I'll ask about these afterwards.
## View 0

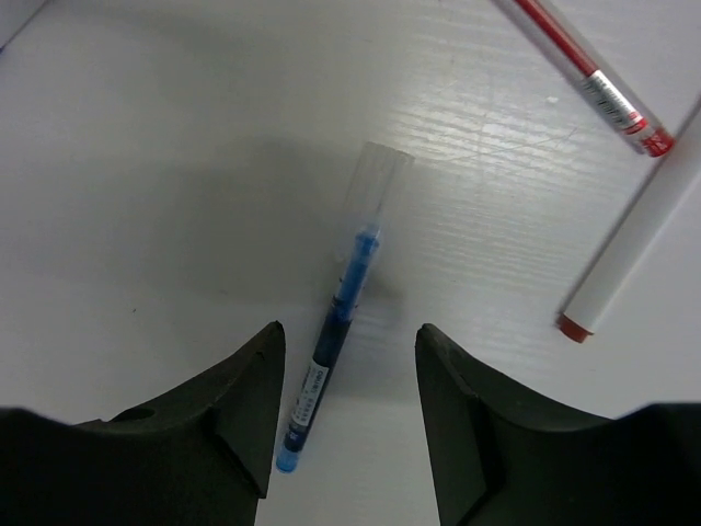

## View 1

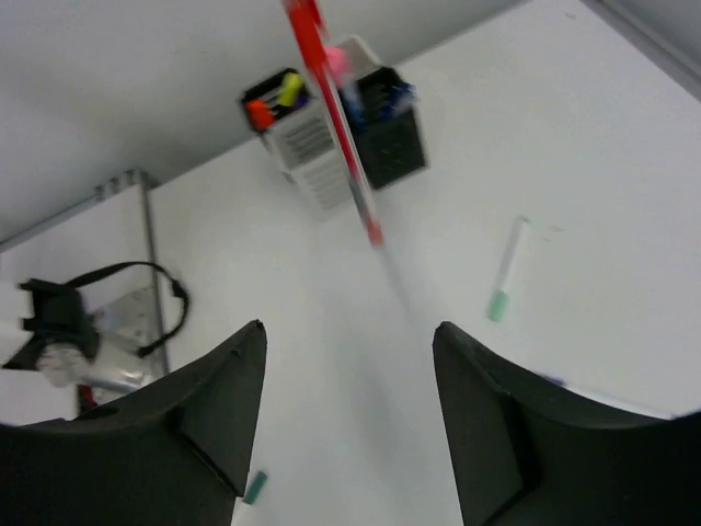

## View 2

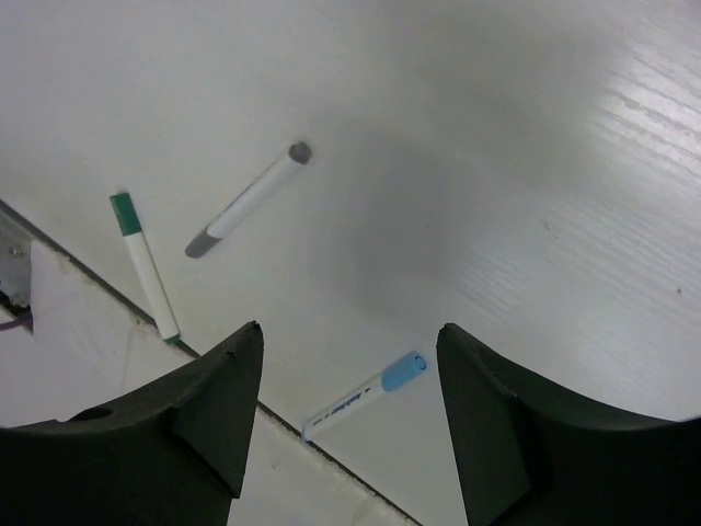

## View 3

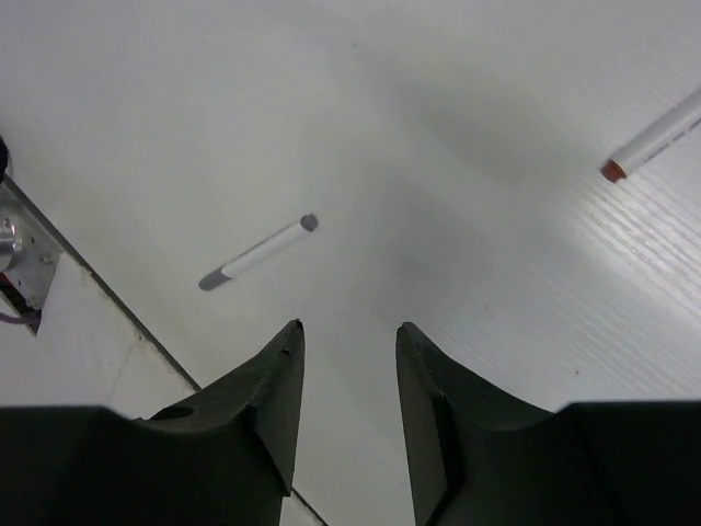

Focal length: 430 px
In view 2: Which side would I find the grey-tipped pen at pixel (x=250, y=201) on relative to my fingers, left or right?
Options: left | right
left
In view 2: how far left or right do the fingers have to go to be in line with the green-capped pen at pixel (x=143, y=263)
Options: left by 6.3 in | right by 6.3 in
left by 6.3 in
